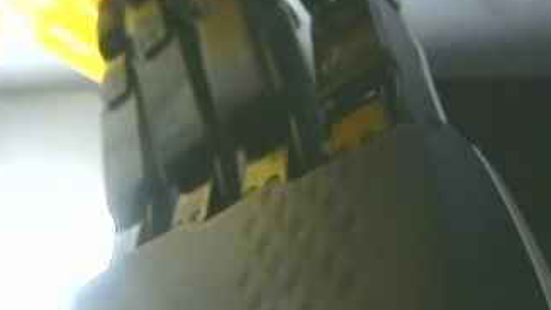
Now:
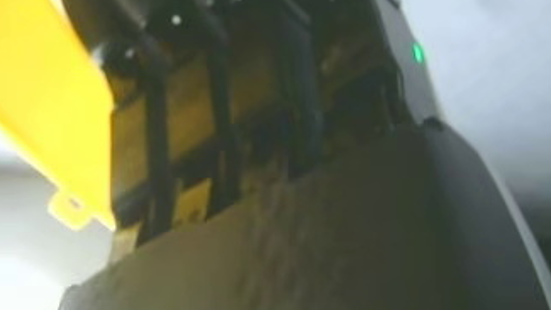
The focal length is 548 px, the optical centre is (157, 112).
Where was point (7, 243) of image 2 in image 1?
[48, 158]
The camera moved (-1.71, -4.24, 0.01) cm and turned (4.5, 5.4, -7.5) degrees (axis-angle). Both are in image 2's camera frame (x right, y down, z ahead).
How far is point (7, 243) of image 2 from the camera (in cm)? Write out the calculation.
Match in image 1: (48, 158)
Lens distortion: small
Without the rotation = (48, 158) rotated by (-4.5, -5.4, 7.5) degrees = (-16, 185)
Disparity in y = 185 - 243 = -58 px
Pixels from centre = 185 - 112 = 73 px
Depth = (focal length · move down - pixels from centre · move ahead) / disparity = (548 · (-4.24) - 73 · 0.01) / (-58) = (-2323.52 - 0.73) / (-58) = -2324.25 / (-58) = 40.1 cm
